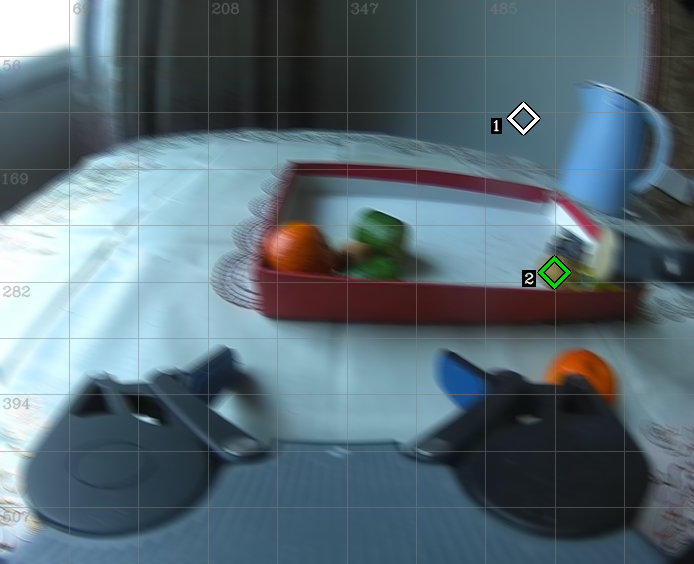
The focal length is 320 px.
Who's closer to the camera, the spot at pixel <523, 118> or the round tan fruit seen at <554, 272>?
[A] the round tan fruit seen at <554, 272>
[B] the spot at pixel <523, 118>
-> [A] the round tan fruit seen at <554, 272>
